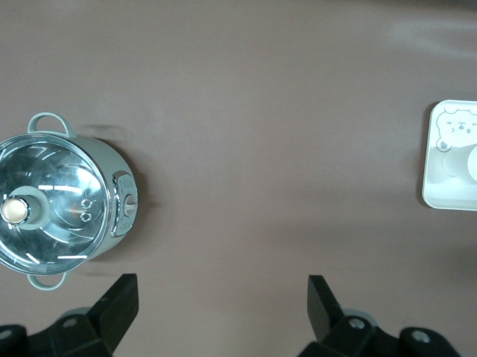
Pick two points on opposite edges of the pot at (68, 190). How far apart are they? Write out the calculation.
Physical size ≈ 24.0 cm
Opposite edges: (6, 140), (97, 254)
Size in pixels = √((97 - 6)² + (254 - 140)²) = 146 px
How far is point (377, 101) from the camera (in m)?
0.586
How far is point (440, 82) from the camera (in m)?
0.581
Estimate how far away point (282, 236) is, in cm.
61.0
